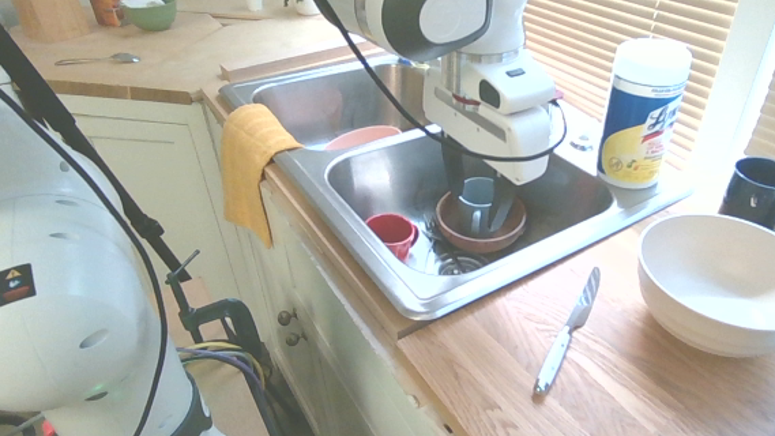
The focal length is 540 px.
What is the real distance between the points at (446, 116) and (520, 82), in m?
0.142
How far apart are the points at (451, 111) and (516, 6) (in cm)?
15.5
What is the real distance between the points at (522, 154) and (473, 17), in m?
0.141
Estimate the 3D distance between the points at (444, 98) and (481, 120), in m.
0.073
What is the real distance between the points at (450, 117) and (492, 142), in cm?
8.3
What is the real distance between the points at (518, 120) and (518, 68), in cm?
5.5
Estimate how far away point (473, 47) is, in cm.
52.6
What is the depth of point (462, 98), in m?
0.580
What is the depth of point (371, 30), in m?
0.479
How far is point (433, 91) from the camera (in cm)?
65.6
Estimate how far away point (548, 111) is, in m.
0.543
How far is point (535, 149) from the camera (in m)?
0.544
